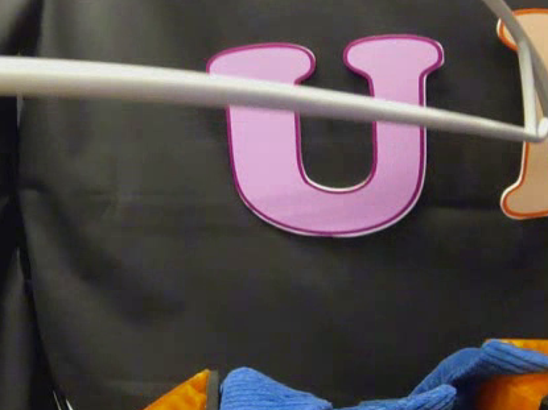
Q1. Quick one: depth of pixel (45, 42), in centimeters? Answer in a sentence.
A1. In camera coordinates, pixel (45, 42) has a depth of 58.8 centimetres.

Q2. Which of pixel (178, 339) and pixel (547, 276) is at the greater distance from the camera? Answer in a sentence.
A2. Of the pair pixel (178, 339) and pixel (547, 276), the one farther out is pixel (178, 339).

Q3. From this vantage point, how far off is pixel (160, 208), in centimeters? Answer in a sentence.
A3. Measured from the camera, pixel (160, 208) is 54.5 centimetres away.

